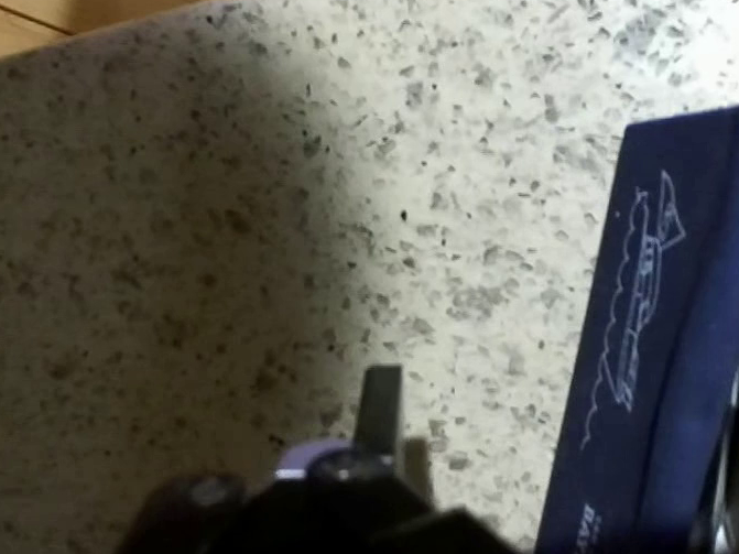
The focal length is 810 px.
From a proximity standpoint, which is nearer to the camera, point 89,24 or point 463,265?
point 463,265

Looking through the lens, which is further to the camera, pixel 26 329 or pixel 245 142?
pixel 26 329

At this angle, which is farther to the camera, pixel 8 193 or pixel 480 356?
pixel 8 193

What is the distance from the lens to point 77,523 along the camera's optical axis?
0.906 ft

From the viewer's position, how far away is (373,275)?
0.240 metres

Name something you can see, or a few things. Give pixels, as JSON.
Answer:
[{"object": "blue case", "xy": [658, 265]}]

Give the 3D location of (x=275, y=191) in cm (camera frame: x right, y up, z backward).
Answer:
(-2.8, 2.6, -25.3)

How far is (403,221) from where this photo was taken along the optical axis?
9.34 inches

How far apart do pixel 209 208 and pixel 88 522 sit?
113mm

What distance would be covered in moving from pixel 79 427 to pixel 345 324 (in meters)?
0.102

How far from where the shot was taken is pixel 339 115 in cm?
24.5

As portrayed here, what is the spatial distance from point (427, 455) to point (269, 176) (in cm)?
9.8

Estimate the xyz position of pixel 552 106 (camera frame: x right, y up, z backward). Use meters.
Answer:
(0.051, 0.047, -0.222)

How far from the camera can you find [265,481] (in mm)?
250

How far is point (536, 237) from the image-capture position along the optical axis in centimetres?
22.3

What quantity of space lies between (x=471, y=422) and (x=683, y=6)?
0.126 metres

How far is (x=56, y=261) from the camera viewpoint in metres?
0.282

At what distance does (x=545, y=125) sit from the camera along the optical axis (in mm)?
222
